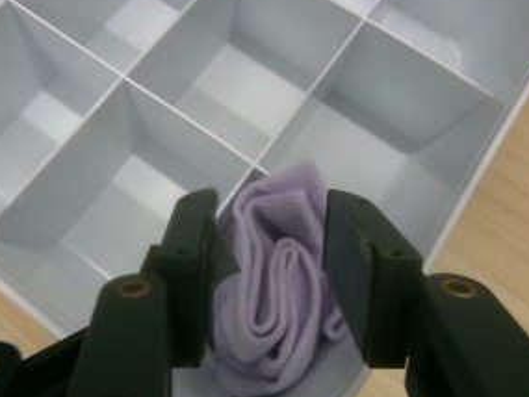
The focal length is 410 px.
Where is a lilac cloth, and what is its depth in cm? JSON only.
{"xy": [296, 312], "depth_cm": 13.4}
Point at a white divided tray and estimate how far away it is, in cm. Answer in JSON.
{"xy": [60, 97], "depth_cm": 20.8}
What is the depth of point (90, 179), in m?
0.177
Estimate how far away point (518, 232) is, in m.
0.199
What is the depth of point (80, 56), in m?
0.163
